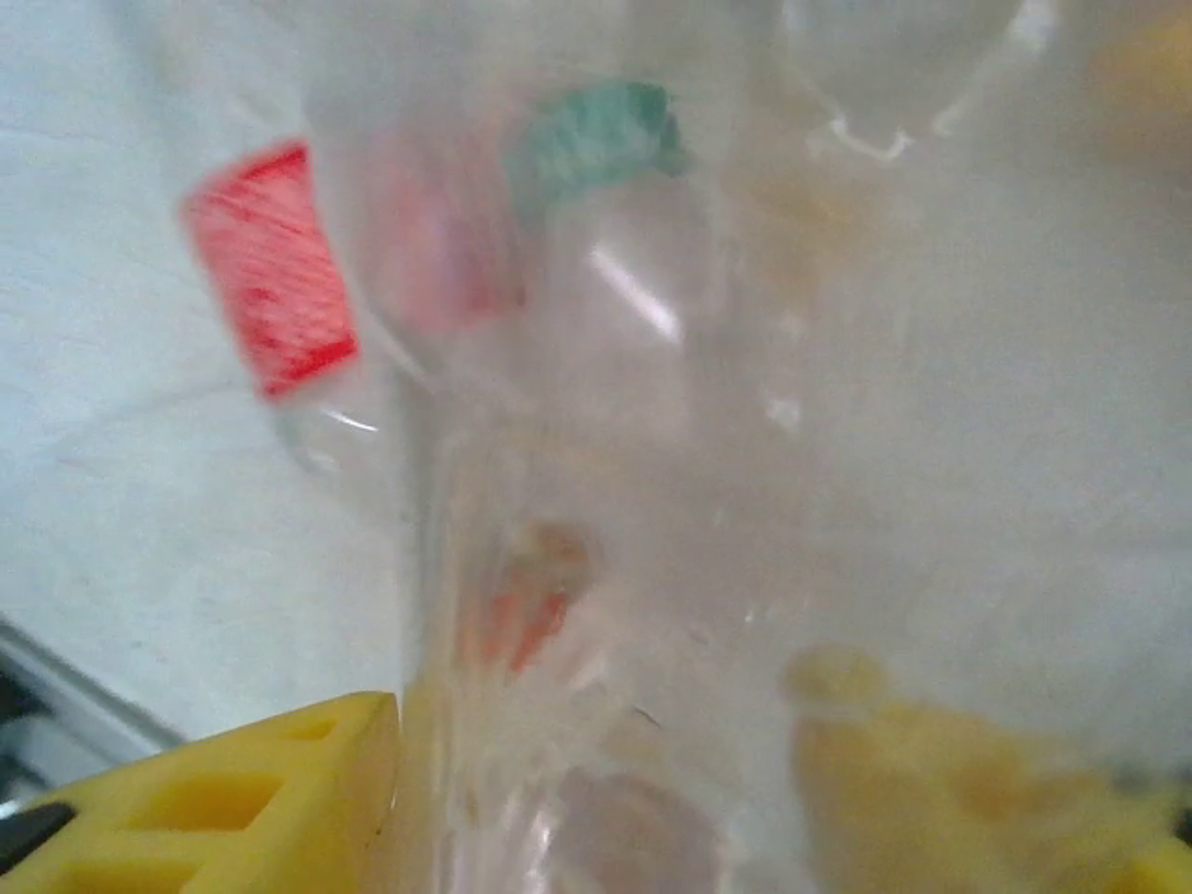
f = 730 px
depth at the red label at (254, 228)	6.0in
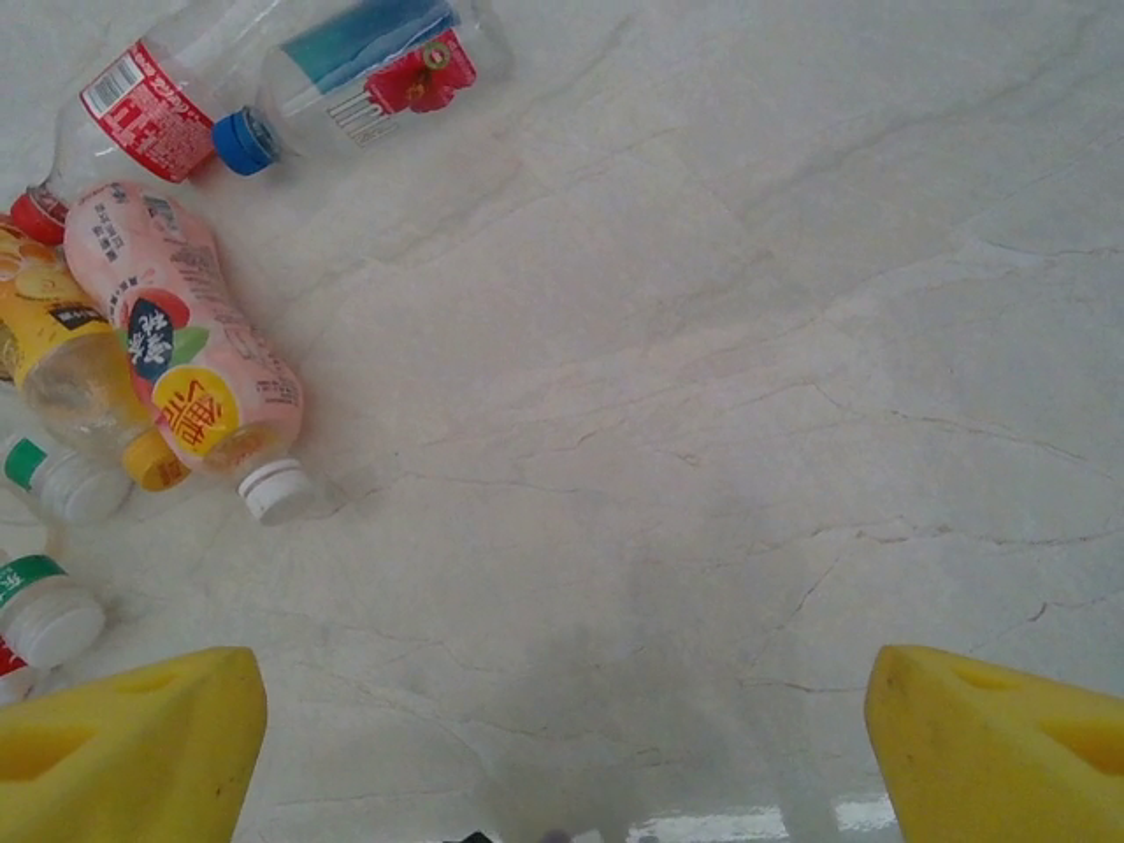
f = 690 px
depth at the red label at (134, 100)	14.1in
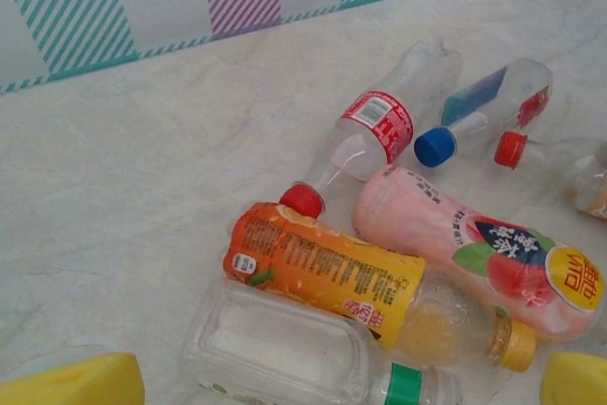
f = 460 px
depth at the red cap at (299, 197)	13.0in
